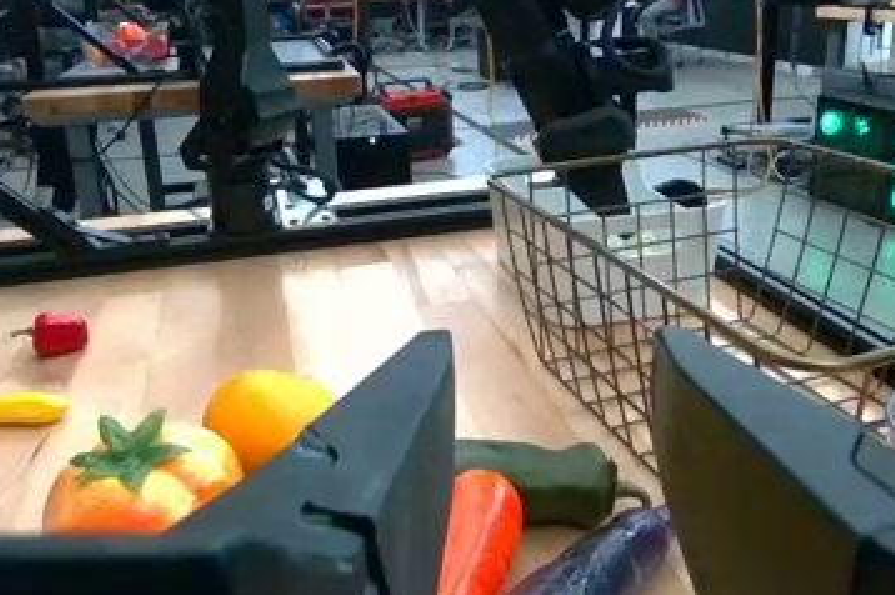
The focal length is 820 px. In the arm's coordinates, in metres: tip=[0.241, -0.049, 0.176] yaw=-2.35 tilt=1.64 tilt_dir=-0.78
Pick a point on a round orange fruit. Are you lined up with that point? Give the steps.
Round orange fruit: at (263, 406)
Going straight down, the gripper lands: below the picture
Gap right in the picture ~ -0.120 m
Gap up in the picture ~ 0.264 m
Picture right, in the arm's axes = (cos(yaw), sin(yaw)) = (cos(-2.35), sin(-2.35)) = (-0.703, -0.711)
Picture up, in the arm's axes = (-sin(yaw), cos(yaw)) = (0.711, -0.703)
Move = gap right * picture right + gap up * picture up = -0.120 * (-0.703, -0.711) + 0.264 * (0.711, -0.703) = (0.272, -0.100) m
Target = tip + move = (0.241, -0.049) + (0.272, -0.100) = (0.513, -0.149) m
Distance to move = sqrt(0.272**2 + (-0.100)**2) = 0.290 m
Lined up (within 0.02 m)? 0.290 >= 0.02, so no
